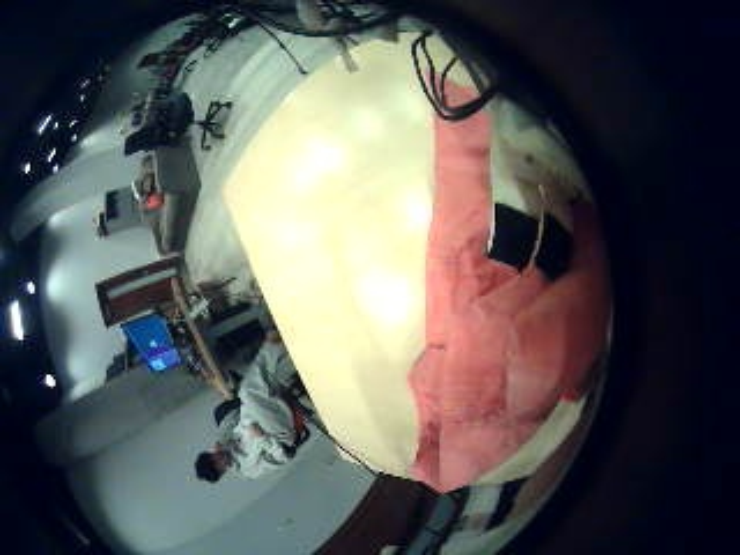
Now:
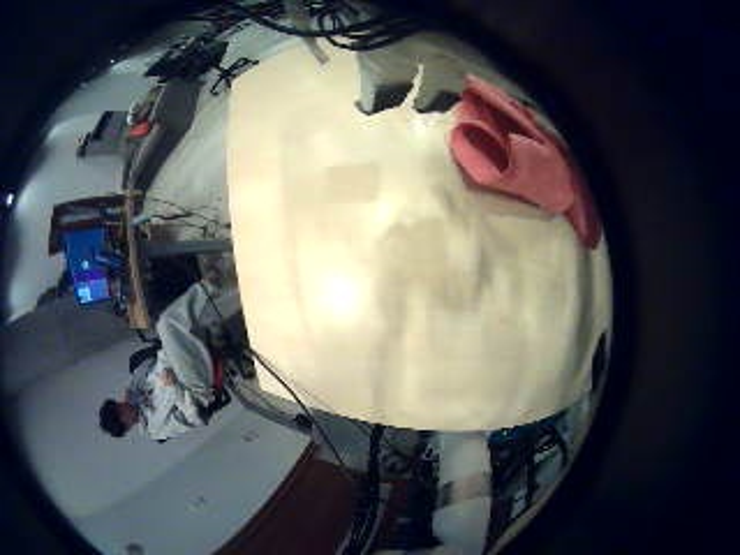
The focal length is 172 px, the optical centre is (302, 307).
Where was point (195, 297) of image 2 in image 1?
[265, 362]
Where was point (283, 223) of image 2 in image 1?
[343, 385]
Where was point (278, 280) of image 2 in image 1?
[347, 414]
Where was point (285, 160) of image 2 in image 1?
[331, 338]
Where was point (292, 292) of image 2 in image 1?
[359, 422]
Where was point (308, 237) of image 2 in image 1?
[365, 399]
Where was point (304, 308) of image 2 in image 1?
[368, 432]
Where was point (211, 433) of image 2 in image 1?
[295, 461]
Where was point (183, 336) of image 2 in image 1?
[264, 399]
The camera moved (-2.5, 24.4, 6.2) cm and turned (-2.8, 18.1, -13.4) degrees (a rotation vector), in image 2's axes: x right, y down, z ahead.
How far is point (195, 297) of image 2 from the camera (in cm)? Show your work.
Match in image 1: (265, 362)
Lens distortion: too large to triangulate
Estimated depth ≈ 82.5 cm
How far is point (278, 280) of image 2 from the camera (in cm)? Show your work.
Match in image 1: (347, 414)
Lens distortion: too large to triangulate
Estimated depth ≈ 26.1 cm
